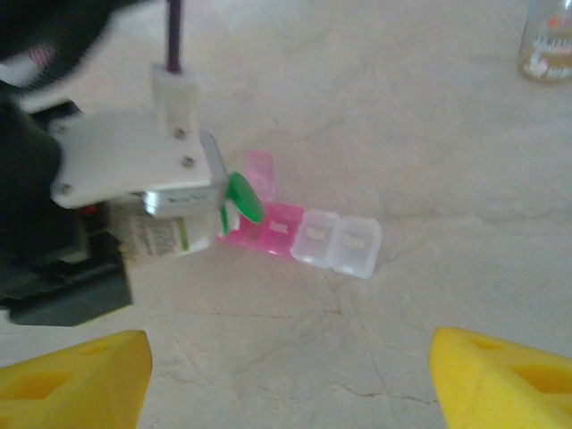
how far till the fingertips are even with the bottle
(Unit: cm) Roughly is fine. The gripper's remaining advance to be level with the bottle is 21 centimeters.
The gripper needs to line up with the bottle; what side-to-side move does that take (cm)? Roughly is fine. Taken left-right from the claw, the bottle is located 18 centimeters to the right.
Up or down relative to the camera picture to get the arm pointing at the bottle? As shown by the wrist cam, the gripper reaches the bottle in aim by moving up.
